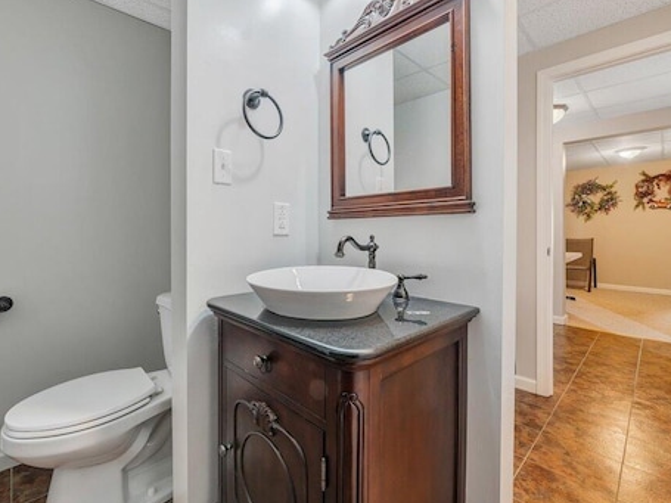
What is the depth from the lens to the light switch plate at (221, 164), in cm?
116.3
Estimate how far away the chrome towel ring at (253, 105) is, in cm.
124.2
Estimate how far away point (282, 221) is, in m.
1.357
